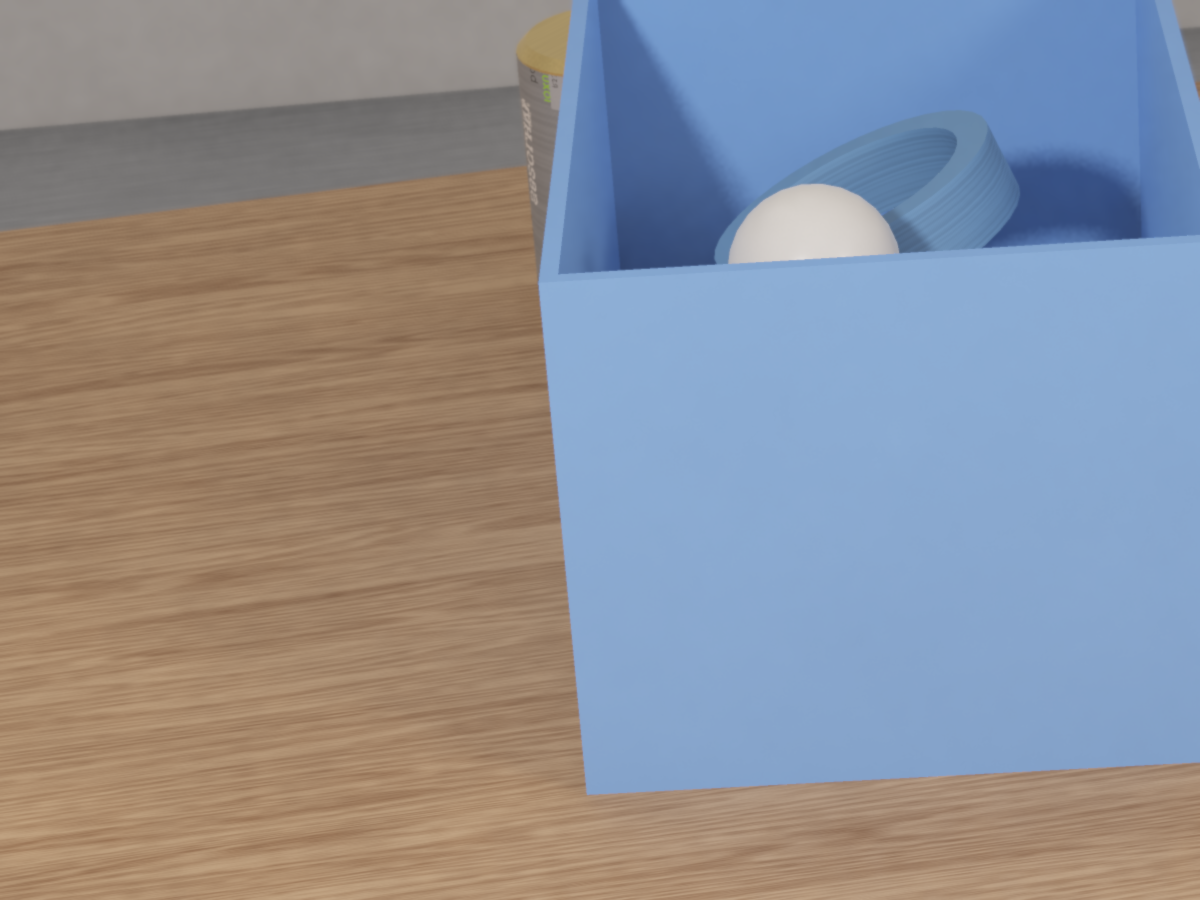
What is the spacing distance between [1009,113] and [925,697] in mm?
307

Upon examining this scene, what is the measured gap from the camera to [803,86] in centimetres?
147.1

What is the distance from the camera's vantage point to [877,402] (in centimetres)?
119.9

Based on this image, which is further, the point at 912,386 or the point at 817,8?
the point at 817,8

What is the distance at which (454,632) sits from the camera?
4.471 feet

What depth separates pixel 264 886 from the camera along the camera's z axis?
4.019 ft

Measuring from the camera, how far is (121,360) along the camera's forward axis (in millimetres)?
1590

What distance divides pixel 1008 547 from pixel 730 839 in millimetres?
120

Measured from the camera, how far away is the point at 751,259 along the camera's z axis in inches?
48.51

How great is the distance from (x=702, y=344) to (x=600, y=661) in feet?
0.356

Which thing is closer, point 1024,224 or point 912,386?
point 912,386

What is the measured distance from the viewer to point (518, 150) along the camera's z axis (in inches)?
143.57

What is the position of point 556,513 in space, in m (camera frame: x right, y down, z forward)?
(-0.015, 0.022, 1.438)

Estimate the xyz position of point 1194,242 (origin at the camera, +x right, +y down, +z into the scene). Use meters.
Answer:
(0.169, -0.059, 1.175)

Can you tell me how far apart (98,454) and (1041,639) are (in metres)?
0.427

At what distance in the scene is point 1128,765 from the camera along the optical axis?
49.13 inches

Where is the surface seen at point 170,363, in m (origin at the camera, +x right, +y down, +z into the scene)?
(-0.165, -0.033, 1.584)

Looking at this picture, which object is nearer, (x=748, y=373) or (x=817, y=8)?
(x=748, y=373)

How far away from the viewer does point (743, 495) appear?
3.981 ft

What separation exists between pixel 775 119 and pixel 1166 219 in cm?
17.1

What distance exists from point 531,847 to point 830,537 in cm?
12.9
